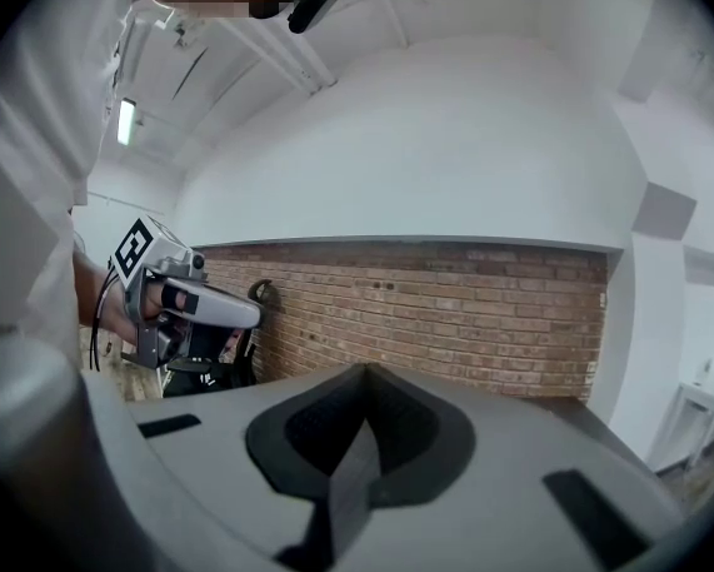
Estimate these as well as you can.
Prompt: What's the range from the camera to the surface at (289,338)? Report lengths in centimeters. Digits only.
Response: 123.2

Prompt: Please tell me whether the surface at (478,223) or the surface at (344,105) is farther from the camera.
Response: surface at (344,105)

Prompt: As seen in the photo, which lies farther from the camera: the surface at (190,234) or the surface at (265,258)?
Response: surface at (190,234)

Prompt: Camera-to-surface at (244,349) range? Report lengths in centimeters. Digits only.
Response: 106.3

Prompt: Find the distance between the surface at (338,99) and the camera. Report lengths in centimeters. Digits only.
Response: 103.5

